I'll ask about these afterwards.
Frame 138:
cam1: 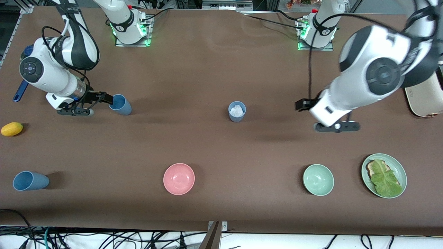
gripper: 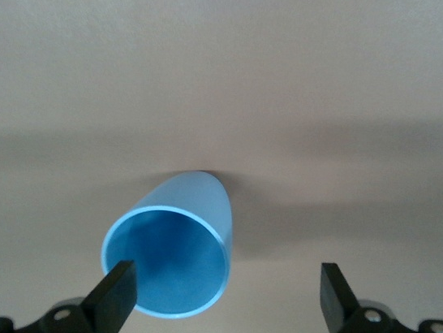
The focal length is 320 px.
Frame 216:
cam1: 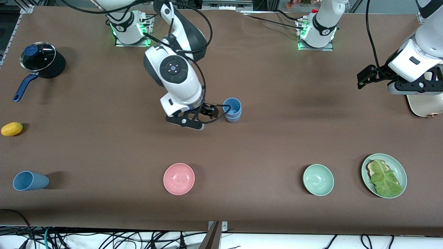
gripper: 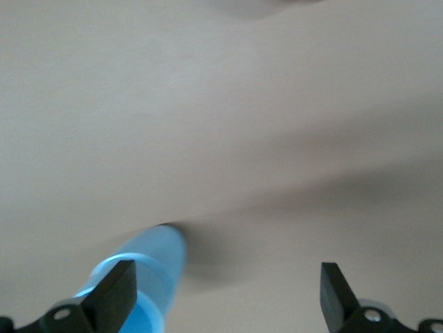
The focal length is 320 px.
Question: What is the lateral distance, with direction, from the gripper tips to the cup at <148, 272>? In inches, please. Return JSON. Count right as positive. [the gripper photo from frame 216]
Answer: {"right_in": -3.0}

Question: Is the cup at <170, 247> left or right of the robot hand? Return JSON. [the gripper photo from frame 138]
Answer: {"estimate": "left"}

